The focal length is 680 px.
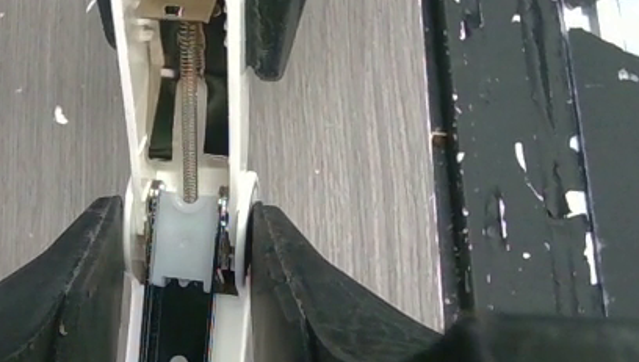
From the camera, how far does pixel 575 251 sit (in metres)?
0.355

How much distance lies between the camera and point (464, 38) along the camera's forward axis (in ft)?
1.202

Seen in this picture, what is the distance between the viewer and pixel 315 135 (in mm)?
351

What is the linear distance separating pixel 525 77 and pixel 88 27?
230mm

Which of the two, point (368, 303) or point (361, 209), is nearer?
point (368, 303)

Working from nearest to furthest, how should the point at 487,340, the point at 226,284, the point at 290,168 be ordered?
the point at 487,340, the point at 226,284, the point at 290,168

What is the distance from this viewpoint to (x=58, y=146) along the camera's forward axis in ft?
1.102

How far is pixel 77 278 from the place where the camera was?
9.3 centimetres

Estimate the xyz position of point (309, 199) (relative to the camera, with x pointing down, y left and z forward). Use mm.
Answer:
(9, 6, 347)

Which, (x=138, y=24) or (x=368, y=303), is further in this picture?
(x=138, y=24)

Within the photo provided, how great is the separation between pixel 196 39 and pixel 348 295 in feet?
0.176

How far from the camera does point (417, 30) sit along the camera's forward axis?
1.197ft

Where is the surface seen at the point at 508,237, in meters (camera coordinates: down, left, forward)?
(0.026, -0.089, 0.354)

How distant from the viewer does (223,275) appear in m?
0.142

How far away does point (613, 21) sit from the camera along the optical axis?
0.374 metres

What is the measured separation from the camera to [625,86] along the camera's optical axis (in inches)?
14.51

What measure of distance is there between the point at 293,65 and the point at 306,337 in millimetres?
288

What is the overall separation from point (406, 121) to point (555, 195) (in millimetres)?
79

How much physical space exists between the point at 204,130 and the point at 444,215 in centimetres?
24.4

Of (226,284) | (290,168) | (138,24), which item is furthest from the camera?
(290,168)

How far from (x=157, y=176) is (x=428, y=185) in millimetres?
235

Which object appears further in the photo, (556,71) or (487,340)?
(556,71)

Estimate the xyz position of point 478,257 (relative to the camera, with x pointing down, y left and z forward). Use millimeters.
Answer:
(36, -75, 351)
